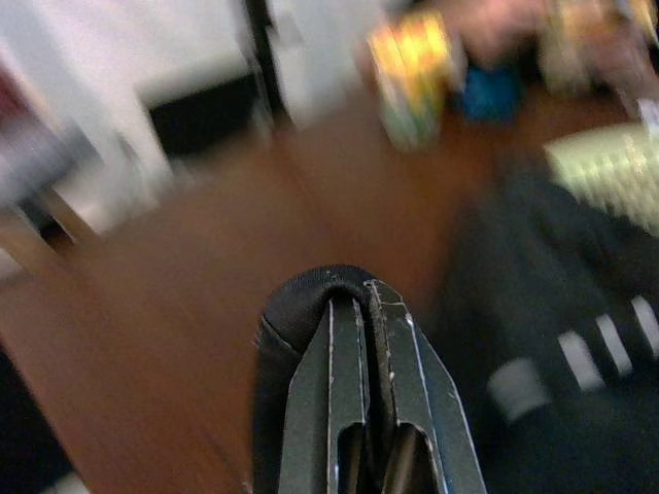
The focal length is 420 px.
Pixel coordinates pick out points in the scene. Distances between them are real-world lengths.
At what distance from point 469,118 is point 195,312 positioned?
420mm

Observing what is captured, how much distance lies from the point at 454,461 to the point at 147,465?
0.918 feet

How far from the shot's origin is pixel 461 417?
6.7 centimetres

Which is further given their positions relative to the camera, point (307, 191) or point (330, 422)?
point (307, 191)

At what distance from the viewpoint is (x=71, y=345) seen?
0.370m

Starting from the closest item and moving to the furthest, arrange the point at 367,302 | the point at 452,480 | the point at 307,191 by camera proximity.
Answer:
1. the point at 452,480
2. the point at 367,302
3. the point at 307,191

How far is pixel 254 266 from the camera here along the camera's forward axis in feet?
1.325

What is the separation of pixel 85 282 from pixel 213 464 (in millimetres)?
264

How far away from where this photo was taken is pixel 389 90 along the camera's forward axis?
52.4cm

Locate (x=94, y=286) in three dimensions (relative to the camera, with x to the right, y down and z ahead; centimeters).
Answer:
(-24.1, 4.2, 42.5)

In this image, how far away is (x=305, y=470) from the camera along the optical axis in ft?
0.199

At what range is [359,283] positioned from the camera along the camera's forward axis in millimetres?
100

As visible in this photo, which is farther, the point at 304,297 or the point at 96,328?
the point at 96,328

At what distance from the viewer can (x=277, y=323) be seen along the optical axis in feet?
0.358

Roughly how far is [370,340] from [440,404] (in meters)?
0.023

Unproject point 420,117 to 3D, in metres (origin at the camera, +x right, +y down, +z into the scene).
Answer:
(0.110, -0.156, 0.515)

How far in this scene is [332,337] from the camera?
0.274ft

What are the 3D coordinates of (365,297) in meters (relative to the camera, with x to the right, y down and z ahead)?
(0.008, 0.012, 0.097)

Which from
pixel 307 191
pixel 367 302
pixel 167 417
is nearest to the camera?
pixel 367 302

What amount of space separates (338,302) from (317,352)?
17 millimetres

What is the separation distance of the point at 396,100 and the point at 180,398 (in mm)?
405

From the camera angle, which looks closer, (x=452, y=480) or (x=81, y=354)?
(x=452, y=480)

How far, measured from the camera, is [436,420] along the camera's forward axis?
0.220 feet
